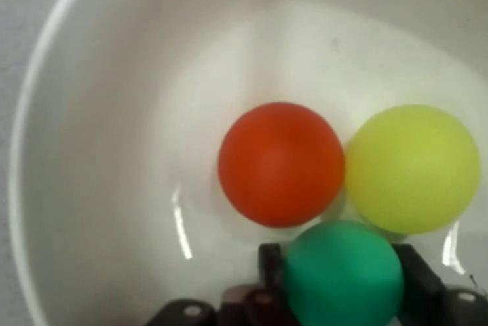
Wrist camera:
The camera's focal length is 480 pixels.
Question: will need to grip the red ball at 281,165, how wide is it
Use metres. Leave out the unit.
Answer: 0.040

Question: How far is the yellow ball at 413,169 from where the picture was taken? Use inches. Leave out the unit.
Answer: 5.4

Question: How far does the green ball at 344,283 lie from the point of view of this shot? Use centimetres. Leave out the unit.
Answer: 14.1

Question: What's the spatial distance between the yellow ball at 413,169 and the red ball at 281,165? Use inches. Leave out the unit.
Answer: 1.5

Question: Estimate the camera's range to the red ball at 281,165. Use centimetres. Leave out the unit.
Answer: 14.4

